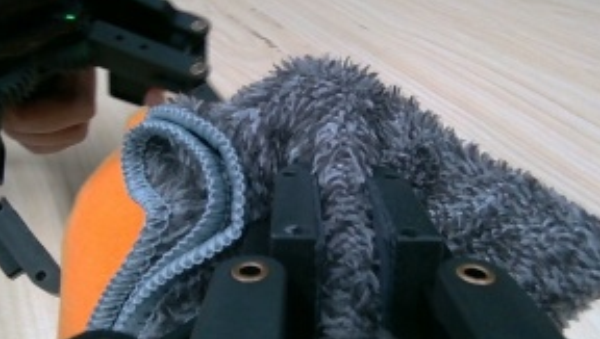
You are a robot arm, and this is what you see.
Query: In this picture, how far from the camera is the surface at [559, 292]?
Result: Somewhere near 92 millimeters.
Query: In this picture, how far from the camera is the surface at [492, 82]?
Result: Somewhere near 337 millimeters.
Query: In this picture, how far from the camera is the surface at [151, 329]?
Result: Somewhere near 85 millimeters.
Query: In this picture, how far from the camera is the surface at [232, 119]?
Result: Somewhere near 100 millimeters.
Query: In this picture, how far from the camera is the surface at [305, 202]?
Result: Somewhere near 82 millimeters.
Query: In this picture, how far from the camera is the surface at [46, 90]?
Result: Somewhere near 196 millimeters.
